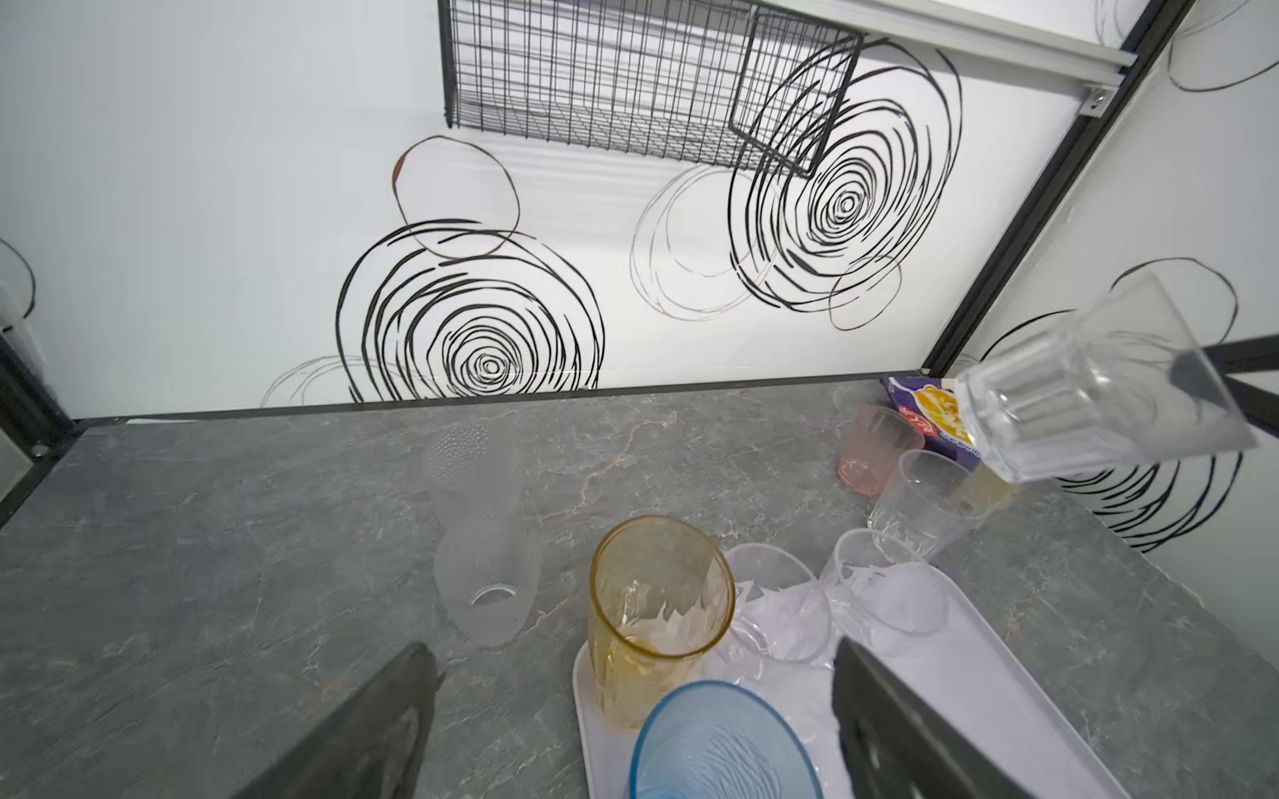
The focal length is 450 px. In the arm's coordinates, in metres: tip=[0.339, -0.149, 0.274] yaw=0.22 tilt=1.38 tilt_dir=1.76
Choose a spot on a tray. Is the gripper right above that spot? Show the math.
Tray: pixel (961, 670)
Where the gripper would land: below the image
Error right in the image: about 0.328 m
Error up in the image: about 0.129 m
Image right, in the arm's axes = (cos(yaw), sin(yaw)) = (cos(0.22), sin(0.22)) = (0.976, 0.218)
Image up, in the arm's axes = (-sin(yaw), cos(yaw)) = (-0.218, 0.976)
Move = error right * image right + error up * image up = 0.328 * (0.976, 0.218) + 0.129 * (-0.218, 0.976) = (0.292, 0.197) m
New position = tip + move = (0.339, -0.149) + (0.292, 0.197) = (0.631, 0.048) m
Length of the move = sqrt(0.292^2 + 0.197^2) = 0.352 m
Lined up (within 0.02 m)? 0.352 >= 0.02, so no
